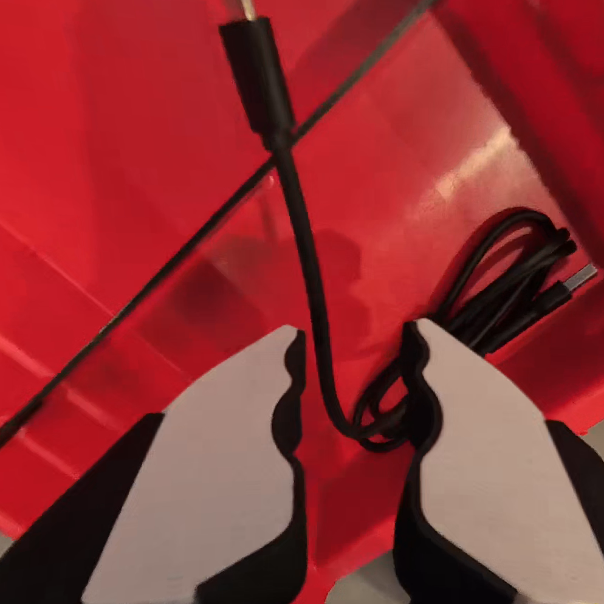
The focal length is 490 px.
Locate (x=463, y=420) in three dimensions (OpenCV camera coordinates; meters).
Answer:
(0.031, 0.023, 0.087)

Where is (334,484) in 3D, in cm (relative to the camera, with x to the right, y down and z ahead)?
(1.8, 9.5, 24.2)

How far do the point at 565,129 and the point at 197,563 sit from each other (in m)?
0.17

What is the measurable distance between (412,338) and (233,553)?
0.07 metres

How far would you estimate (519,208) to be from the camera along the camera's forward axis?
0.647ft

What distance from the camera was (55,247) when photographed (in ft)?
0.74

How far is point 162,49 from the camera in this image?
0.640ft

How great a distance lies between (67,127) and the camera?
0.21 meters

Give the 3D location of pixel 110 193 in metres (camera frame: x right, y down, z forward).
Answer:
(-0.074, -0.041, 0.215)

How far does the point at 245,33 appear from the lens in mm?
103

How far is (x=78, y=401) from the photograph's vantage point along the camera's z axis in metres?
0.19

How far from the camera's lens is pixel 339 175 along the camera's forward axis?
202 millimetres

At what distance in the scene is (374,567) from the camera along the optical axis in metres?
0.28

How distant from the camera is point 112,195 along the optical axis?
0.706ft
